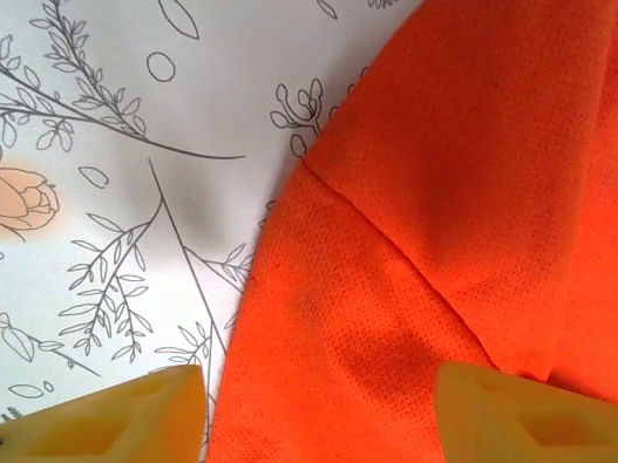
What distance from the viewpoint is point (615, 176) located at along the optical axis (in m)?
0.121

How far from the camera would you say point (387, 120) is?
106mm

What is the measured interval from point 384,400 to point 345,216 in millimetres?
55

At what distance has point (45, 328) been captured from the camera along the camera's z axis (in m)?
0.123

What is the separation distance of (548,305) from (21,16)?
14.1 cm

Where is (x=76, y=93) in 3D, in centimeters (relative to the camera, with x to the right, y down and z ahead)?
(-5.1, -3.0, 9.8)

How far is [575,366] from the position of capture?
0.487ft

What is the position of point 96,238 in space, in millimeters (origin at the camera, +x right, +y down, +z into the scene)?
(-53, 2, 114)

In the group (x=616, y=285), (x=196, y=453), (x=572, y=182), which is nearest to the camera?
(x=196, y=453)

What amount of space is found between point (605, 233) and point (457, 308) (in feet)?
0.165

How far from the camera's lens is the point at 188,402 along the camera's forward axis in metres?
0.083

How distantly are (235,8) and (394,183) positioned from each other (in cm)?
5.3

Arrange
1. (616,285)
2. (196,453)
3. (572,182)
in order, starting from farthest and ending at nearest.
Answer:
(616,285) → (572,182) → (196,453)

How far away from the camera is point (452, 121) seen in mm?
107

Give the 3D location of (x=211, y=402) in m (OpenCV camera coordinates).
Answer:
(-0.030, 0.052, 0.142)

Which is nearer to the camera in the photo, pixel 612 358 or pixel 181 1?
pixel 181 1

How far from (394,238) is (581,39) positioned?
0.200 ft

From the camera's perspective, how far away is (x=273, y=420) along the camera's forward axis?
0.144 metres

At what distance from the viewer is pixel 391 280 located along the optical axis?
119 millimetres

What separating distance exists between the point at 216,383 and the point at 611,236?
0.123 m

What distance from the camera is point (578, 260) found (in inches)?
5.19

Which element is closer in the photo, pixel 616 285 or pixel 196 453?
pixel 196 453
